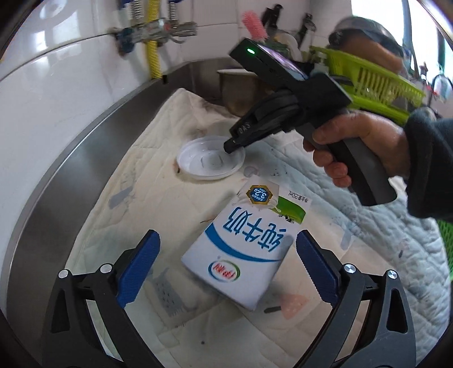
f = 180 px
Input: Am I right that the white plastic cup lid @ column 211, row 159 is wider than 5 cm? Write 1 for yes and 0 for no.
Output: 1
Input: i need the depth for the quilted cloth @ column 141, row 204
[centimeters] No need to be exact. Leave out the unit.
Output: 20
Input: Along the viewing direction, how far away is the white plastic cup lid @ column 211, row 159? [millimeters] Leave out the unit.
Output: 247
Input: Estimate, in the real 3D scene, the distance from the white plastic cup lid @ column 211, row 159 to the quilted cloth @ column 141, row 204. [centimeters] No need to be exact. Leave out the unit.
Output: 11
